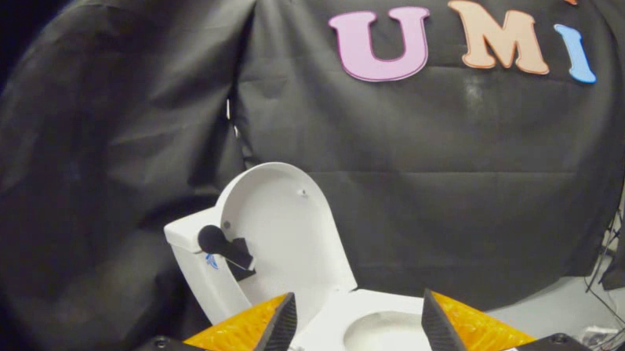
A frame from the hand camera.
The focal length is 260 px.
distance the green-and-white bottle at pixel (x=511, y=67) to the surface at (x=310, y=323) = not visible
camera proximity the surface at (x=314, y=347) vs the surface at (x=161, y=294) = the surface at (x=314, y=347)
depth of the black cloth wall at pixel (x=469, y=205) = 66.5 cm
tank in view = yes
